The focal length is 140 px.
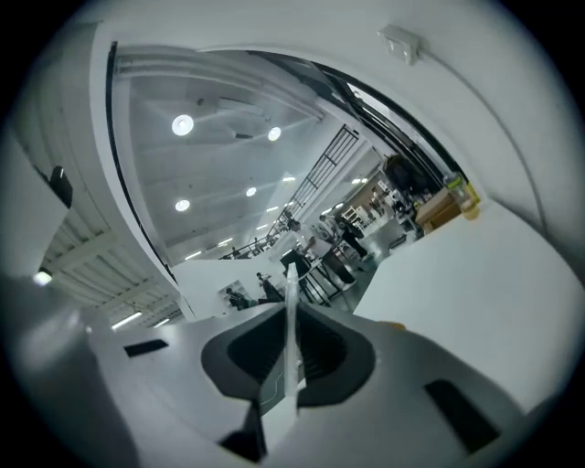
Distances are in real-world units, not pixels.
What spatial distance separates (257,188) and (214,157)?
2.856 meters

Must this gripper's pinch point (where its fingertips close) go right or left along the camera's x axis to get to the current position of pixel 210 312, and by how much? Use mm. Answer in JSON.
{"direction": "left", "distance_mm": 2812}

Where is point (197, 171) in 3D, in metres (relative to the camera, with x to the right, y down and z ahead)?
(-3.457, -2.300, 4.109)

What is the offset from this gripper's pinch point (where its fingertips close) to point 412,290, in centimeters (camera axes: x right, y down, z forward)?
(38.3, 12.2, 23.0)

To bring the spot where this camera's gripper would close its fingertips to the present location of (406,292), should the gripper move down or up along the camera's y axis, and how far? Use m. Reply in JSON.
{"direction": "down", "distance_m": 0.134}

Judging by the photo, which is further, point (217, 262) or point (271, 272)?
point (271, 272)

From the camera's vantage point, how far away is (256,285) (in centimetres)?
558.1

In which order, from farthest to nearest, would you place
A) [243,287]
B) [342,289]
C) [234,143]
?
[243,287] → [234,143] → [342,289]

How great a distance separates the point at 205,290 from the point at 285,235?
463.2 cm

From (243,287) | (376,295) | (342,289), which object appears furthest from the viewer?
(243,287)

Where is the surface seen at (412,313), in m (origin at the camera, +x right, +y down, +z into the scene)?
(0.314, 0.209, 0.265)

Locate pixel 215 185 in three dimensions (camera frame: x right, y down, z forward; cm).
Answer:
(-328.2, -209.1, 510.6)

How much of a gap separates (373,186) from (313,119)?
4102 millimetres

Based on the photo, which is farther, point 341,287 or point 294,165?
point 294,165

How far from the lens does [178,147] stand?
9.818ft

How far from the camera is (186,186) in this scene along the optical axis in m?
4.303

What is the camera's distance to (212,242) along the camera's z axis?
8.416 m

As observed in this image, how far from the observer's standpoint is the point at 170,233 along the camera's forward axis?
5.469 meters

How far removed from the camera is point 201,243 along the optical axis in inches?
304.06

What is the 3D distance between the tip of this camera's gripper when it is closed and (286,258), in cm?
239.7

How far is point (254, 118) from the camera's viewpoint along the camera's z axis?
361.4 cm

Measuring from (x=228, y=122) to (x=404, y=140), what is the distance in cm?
455.3

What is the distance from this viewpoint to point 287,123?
4.448 m

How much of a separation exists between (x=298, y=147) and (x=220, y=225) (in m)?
6.028

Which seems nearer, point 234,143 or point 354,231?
point 354,231

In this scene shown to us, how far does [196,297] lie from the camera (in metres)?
3.925

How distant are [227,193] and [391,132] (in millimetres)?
6345
